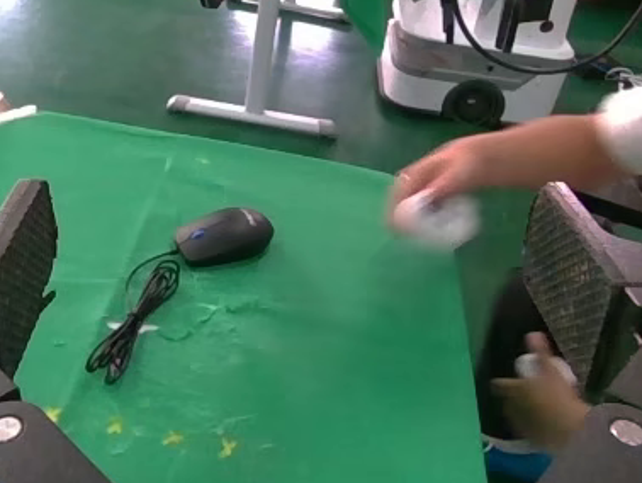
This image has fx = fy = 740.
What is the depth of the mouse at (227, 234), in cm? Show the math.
Physical size: about 9.9 cm
Edges: (177, 245), (272, 226)
Size in the image = sqrt((272 - 177)^2 + (245 - 226)^2) = 97 px
Depth = focal length * physical size / size in the image = 740 * 9.9 / 97 = 75.5 cm
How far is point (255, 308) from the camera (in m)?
0.714
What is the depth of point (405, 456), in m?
0.589
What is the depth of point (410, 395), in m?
0.641
